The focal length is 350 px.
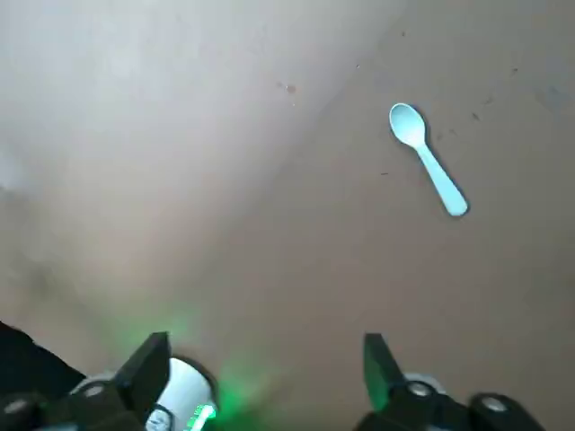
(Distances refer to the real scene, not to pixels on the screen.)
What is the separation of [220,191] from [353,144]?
0.658 feet

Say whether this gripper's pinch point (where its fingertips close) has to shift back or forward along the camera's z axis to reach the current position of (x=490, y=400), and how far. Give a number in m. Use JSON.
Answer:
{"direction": "back", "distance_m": 0.064}

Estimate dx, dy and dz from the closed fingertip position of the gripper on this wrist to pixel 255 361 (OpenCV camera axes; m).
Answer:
(-0.051, 0.203, 0.464)

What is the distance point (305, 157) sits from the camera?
0.46m

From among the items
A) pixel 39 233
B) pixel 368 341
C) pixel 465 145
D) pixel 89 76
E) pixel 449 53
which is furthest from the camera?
pixel 39 233

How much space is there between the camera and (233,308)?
1.918 feet

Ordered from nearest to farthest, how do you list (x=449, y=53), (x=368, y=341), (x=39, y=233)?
(x=368, y=341)
(x=449, y=53)
(x=39, y=233)

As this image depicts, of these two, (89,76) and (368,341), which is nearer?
(368,341)

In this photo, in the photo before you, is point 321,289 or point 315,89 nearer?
point 315,89

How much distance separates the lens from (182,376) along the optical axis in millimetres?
634

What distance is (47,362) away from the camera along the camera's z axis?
73.8 centimetres

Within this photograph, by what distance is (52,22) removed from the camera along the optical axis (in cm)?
46.7

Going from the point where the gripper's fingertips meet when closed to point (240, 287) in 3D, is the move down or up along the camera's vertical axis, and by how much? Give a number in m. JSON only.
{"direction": "down", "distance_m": 0.060}

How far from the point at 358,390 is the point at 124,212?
48.9cm

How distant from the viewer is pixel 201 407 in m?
0.62

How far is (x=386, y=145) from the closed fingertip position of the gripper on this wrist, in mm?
332

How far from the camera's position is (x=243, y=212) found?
1.670ft

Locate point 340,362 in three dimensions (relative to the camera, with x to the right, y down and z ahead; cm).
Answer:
(8.6, 24.1, 57.4)

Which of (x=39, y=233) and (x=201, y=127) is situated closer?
(x=201, y=127)

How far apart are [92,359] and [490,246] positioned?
77.9 centimetres

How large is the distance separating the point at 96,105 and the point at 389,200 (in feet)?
1.42

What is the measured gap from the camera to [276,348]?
1.958 feet

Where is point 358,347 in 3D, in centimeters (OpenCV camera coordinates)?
(11.2, 20.9, 55.4)

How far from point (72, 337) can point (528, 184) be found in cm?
84.7

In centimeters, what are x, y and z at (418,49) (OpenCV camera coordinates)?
(14.2, -18.4, 37.9)

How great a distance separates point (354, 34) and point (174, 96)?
24.4 cm

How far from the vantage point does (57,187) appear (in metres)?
0.57
